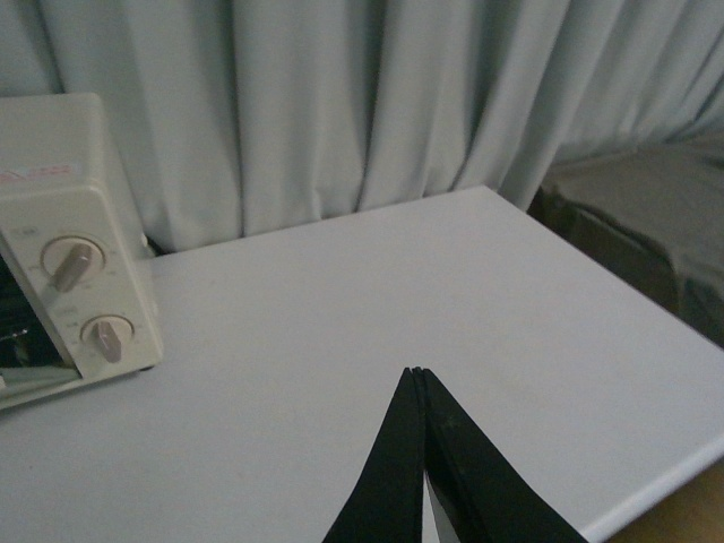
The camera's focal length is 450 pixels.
From where the picture was taken, pixel (632, 220) is about 69.1 cm away.
Pixel (583, 433) has a depth from the camera of 40.1 cm.
The distance between the lens and pixel (33, 97) is 36.3 cm.
Measured point to point, pixel (33, 97) and pixel (632, 220) are 76.2 cm apart.
The distance between the lens and pixel (369, 187) is 65.0 cm.
The scene depth at pixel (465, 444) is 7.4 cm.
